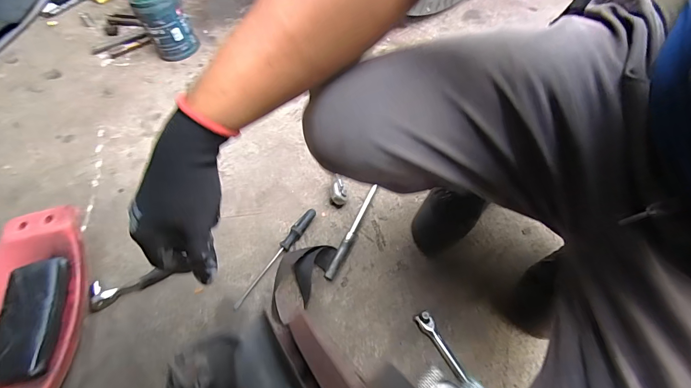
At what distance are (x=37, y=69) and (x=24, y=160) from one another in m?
0.372

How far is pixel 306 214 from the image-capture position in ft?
2.304

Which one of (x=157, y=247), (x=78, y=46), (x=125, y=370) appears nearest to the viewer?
(x=157, y=247)

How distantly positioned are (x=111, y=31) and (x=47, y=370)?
1.099 metres

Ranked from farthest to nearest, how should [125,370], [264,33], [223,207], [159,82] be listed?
[159,82]
[223,207]
[125,370]
[264,33]

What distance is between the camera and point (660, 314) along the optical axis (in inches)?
11.91

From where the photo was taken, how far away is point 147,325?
2.058 ft

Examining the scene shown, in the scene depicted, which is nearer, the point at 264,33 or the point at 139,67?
the point at 264,33

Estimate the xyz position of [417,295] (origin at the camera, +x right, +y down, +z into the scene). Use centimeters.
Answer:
(13.5, 19.2, 63.3)

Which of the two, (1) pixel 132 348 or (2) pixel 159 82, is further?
(2) pixel 159 82

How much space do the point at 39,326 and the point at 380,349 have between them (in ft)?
1.878

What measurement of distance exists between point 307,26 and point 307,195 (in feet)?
1.729

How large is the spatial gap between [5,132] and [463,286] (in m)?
1.270

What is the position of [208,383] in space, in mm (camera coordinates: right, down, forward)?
(-66, 91, 160)

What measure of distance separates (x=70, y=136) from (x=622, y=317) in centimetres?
118.9

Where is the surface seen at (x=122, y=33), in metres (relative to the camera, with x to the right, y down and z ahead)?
(-0.766, -0.553, 1.119)

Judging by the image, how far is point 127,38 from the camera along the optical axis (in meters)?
1.086

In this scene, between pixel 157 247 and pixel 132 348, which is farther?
pixel 132 348

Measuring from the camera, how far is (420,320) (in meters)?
0.592

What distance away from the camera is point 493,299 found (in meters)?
0.617

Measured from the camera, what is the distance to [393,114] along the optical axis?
303 mm

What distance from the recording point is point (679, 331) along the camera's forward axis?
0.293 m

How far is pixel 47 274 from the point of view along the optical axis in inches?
23.06
